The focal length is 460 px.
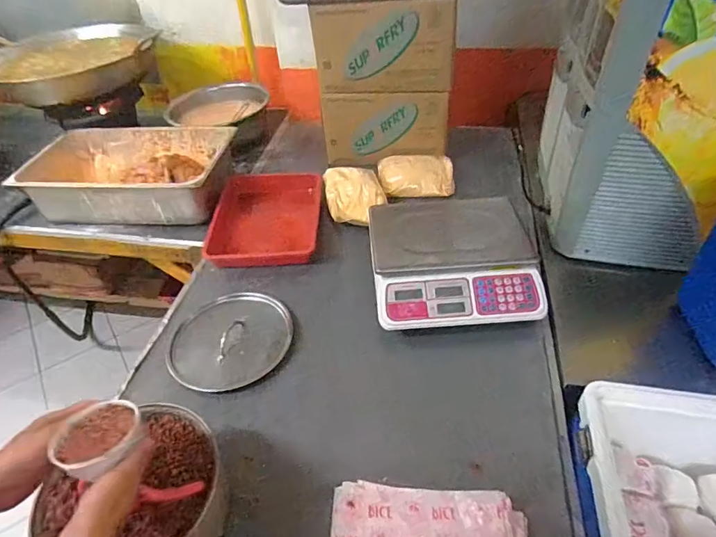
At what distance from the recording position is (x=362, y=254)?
1061 millimetres

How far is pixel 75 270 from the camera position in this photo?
5.752ft

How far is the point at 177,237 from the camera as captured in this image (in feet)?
3.987

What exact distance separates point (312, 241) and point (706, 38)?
2.623 feet

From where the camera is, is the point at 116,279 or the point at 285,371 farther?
the point at 116,279

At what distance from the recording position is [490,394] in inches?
32.42

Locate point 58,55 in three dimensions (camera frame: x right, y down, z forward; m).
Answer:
(-1.024, -0.729, 1.576)

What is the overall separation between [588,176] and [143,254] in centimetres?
112.1

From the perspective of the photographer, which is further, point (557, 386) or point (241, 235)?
point (241, 235)

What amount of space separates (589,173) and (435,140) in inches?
19.11

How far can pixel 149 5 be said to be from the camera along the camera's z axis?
1.685 metres

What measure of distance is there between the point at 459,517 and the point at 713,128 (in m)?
0.753

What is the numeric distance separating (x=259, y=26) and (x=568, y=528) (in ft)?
5.506

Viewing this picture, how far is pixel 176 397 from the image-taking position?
840 mm

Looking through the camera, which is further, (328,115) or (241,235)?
(328,115)

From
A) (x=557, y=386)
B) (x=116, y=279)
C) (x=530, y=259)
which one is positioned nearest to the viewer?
(x=557, y=386)

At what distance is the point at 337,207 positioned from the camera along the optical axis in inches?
47.17

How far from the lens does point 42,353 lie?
6.270 ft

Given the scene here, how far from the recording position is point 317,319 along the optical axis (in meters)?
0.951

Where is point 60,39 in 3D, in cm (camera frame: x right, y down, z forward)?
(-104.6, -80.3, 161.8)

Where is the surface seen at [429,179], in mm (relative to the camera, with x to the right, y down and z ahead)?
(196, -245, 1263)

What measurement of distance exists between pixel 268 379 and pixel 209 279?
315mm

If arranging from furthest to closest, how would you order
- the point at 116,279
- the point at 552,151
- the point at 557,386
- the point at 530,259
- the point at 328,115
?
the point at 116,279 → the point at 328,115 → the point at 552,151 → the point at 530,259 → the point at 557,386
